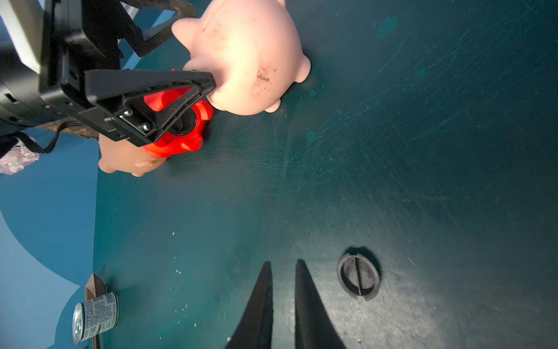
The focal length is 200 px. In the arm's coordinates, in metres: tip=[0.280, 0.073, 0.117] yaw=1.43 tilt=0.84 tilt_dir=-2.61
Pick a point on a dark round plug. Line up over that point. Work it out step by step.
Dark round plug: at (358, 276)
Where the gripper would land: (346, 241)
Error right in the picture: about 0.010 m
Error up in the picture: about -0.026 m
Picture right, in the arm's axes = (cos(yaw), sin(yaw)) = (cos(1.43), sin(1.43)) = (0.140, 0.990)
Picture up, in the arm's axes = (-sin(yaw), cos(yaw)) = (-0.990, 0.140)
Move = error right * picture right + error up * picture up = 0.010 * (0.140, 0.990) + (-0.026) * (-0.990, 0.140) = (0.027, 0.006) m
New position = tip + move = (0.280, 0.073) + (0.027, 0.006) = (0.307, 0.079) m
Length of the move = sqrt(0.027^2 + 0.006^2) = 0.028 m
Lined up already (within 0.02 m)? 0.028 >= 0.02, so no
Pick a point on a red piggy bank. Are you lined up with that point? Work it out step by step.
Red piggy bank: at (181, 142)
Where the gripper would land: (346, 241)
Error right in the picture: about -0.233 m
Error up in the picture: about 0.117 m
Picture right, in the arm's axes = (cos(yaw), sin(yaw)) = (cos(1.43), sin(1.43)) = (0.140, 0.990)
Picture up, in the arm's axes = (-sin(yaw), cos(yaw)) = (-0.990, 0.140)
Move = error right * picture right + error up * picture up = -0.233 * (0.140, 0.990) + 0.117 * (-0.990, 0.140) = (-0.148, -0.214) m
New position = tip + move = (0.280, 0.073) + (-0.148, -0.214) = (0.132, -0.141) m
Length of the move = sqrt((-0.148)^2 + (-0.214)^2) = 0.260 m
Lined up (within 0.02 m)? 0.260 >= 0.02, so no
